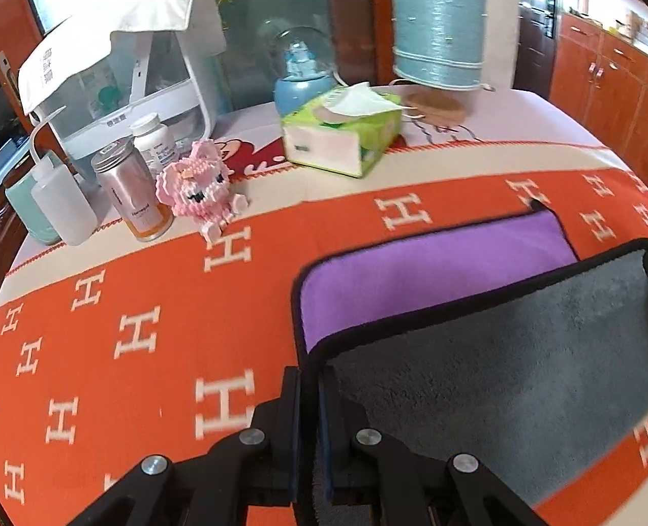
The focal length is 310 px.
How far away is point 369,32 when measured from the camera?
510 millimetres

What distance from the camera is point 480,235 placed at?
26.6cm

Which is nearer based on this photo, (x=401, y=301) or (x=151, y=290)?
(x=401, y=301)

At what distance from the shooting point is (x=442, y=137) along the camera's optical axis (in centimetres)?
39.9

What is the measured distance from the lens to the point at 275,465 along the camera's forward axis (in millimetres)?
66

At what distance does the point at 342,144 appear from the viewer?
311 millimetres

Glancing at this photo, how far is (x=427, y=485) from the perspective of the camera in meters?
0.060

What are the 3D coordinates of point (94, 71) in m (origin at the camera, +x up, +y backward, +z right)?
(0.318, -0.320, -0.345)

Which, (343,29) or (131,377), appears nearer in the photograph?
(131,377)

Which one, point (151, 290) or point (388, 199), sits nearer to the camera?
point (151, 290)

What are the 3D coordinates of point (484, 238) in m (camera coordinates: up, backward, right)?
(0.026, -0.264, 0.149)

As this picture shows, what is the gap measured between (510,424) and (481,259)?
0.468 ft

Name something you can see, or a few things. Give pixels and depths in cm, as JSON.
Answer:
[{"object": "jar", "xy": [134, 190], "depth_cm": 26.8}, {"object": "pill bottle", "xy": [154, 141], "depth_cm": 32.5}, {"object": "green tissue box", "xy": [342, 139], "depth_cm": 30.7}, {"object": "towel", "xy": [497, 360], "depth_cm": 17.0}, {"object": "white squeeze bottle", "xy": [60, 202], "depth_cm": 29.0}, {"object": "counter", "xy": [65, 360], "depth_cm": 22.2}]

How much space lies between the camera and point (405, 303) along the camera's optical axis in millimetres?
228

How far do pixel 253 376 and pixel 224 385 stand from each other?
0.023 metres

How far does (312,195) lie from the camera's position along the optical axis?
1.075ft

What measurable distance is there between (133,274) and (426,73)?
441 mm

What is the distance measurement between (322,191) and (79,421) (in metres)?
0.333
